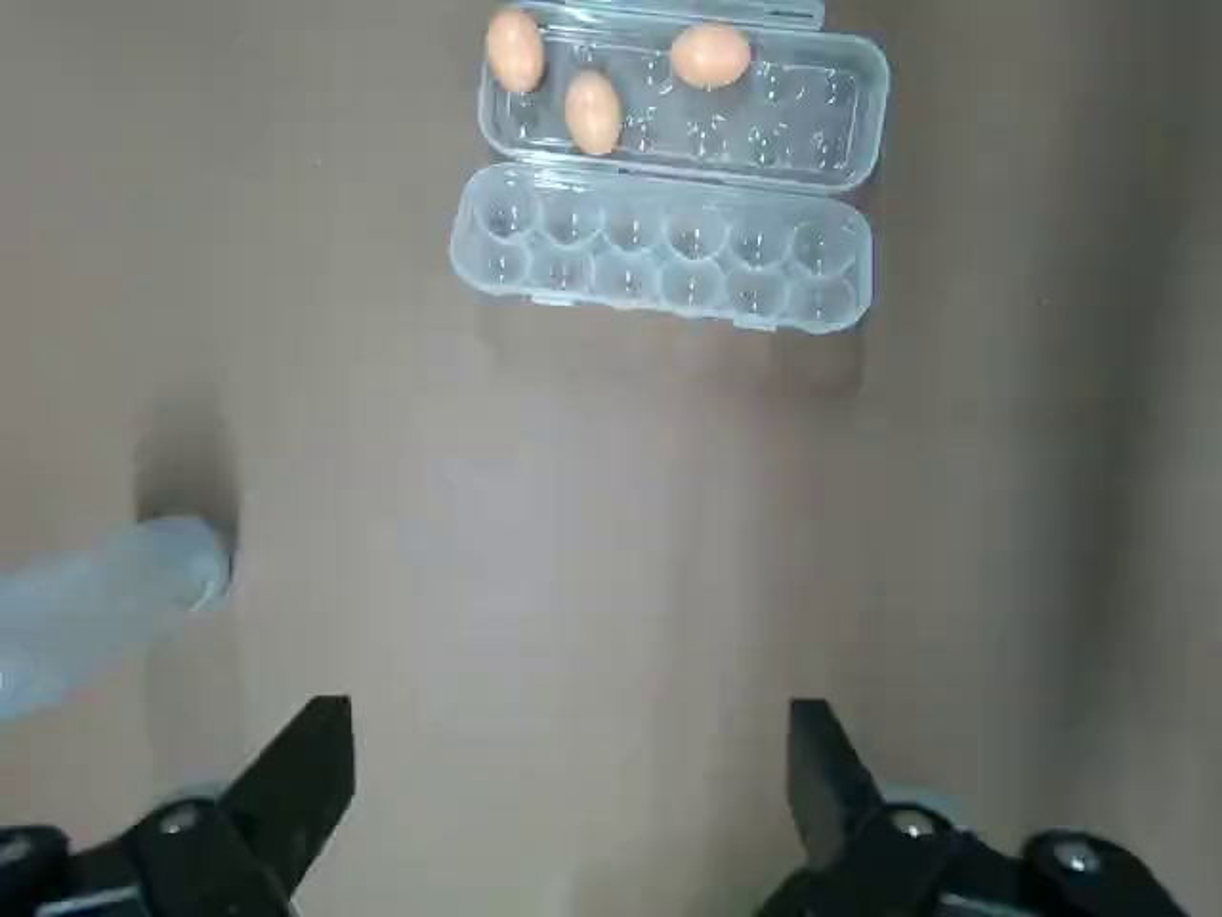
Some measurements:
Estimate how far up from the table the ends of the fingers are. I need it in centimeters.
45.9 cm
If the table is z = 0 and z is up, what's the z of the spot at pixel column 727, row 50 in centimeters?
3.1 cm
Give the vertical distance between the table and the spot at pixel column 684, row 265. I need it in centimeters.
2.1 cm
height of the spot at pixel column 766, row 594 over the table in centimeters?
0.0 cm
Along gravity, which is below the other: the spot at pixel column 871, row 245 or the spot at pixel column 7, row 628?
The spot at pixel column 871, row 245
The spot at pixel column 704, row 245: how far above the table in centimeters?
1.8 cm
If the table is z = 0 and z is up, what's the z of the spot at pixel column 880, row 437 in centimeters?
0.0 cm
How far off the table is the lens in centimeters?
60.5 cm
